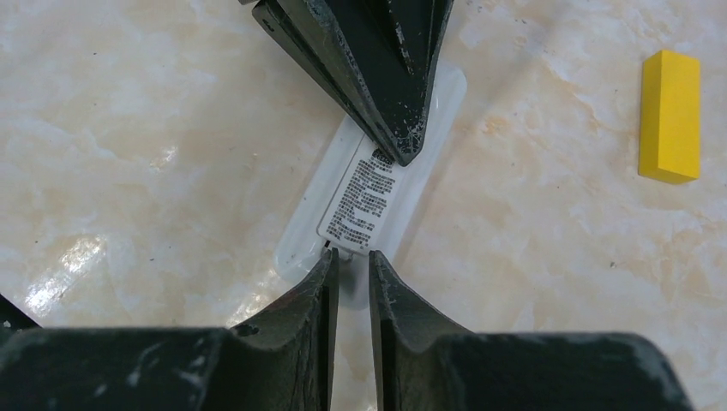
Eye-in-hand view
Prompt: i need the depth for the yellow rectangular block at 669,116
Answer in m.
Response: 0.204 m from the camera.

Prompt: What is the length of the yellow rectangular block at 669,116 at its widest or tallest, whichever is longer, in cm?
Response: Around 7.8 cm long.

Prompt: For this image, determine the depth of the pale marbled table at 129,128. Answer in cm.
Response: Approximately 17.5 cm.

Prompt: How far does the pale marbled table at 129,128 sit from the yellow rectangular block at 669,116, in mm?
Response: I get 284 mm.

